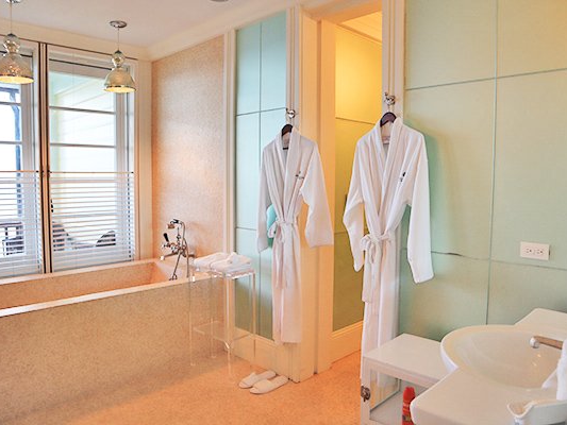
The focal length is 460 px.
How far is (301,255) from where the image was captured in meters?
3.17

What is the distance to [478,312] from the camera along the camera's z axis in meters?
2.34

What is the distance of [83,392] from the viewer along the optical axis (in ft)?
9.67

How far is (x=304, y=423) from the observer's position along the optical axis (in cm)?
268

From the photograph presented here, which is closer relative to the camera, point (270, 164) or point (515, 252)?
point (515, 252)

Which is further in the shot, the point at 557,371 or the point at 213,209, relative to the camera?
the point at 213,209

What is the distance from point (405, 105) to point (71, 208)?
3032 mm

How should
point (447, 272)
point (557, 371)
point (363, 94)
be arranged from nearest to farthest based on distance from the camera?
1. point (557, 371)
2. point (447, 272)
3. point (363, 94)

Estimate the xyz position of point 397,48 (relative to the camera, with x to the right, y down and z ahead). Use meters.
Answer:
(0.63, -0.91, 2.58)

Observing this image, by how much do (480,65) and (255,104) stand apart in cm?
164

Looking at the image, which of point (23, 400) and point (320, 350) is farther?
point (320, 350)

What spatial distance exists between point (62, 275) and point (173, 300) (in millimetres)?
1120

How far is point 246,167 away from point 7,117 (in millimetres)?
2045

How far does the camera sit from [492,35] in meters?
2.25

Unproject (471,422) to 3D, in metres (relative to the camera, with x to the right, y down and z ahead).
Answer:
(0.44, 0.50, 1.10)

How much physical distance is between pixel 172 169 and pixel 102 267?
108 centimetres

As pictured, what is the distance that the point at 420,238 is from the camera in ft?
7.88

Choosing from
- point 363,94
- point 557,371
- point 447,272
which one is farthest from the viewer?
point 363,94

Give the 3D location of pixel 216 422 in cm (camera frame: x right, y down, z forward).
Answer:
(-39, 121, 267)

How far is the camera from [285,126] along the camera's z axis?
3.11 metres

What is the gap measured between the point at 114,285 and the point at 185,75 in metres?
1.96

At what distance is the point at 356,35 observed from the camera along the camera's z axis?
3.73 meters

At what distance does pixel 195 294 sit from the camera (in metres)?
3.56
